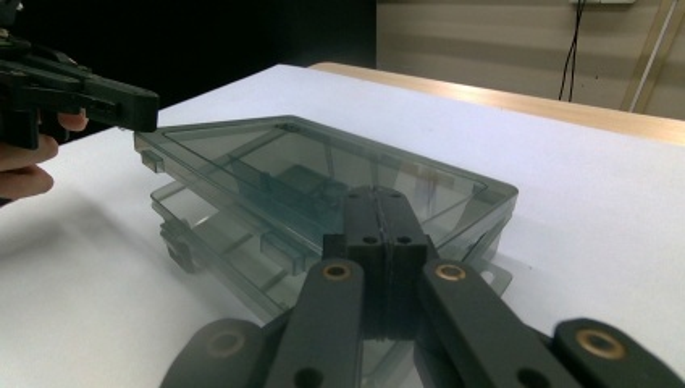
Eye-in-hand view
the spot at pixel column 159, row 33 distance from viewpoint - 32 in
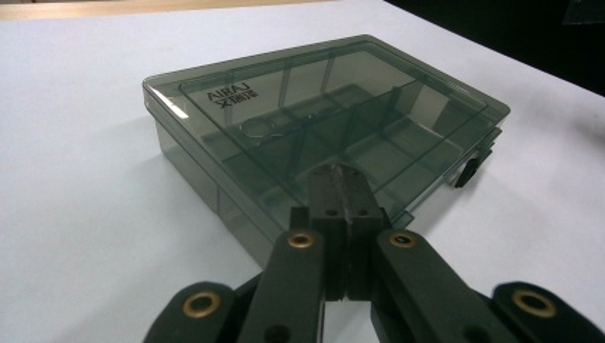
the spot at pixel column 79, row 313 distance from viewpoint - 5 in
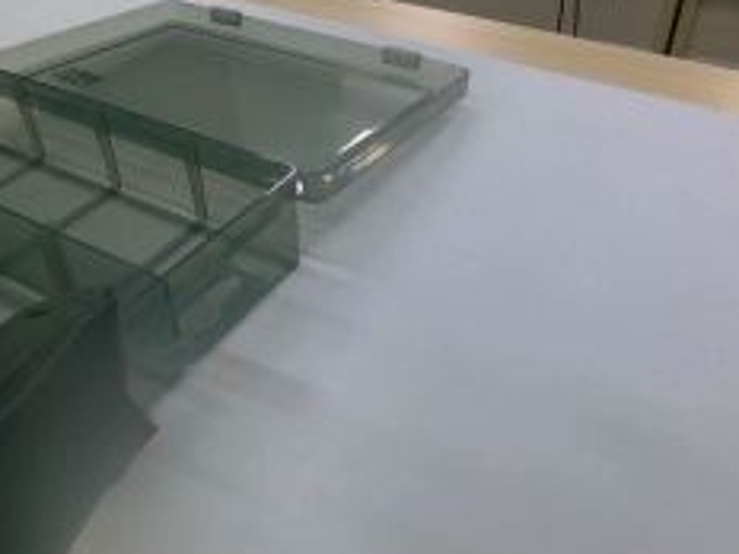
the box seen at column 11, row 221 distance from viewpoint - 9 in
